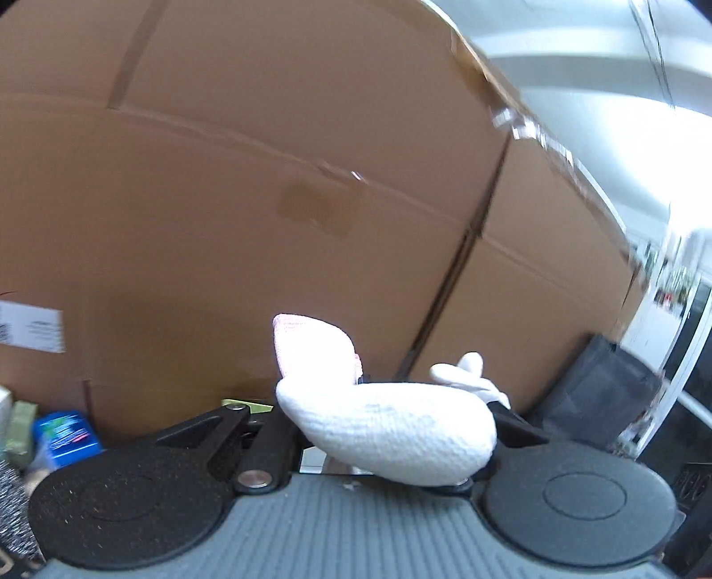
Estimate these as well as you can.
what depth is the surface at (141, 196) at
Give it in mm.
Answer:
159 millimetres
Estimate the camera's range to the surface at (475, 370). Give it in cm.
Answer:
24.4 centimetres
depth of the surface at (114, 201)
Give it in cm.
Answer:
15.2 centimetres
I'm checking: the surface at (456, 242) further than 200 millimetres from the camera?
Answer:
yes
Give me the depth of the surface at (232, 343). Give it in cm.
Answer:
23.4 centimetres
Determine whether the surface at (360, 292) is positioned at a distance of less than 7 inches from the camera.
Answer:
no
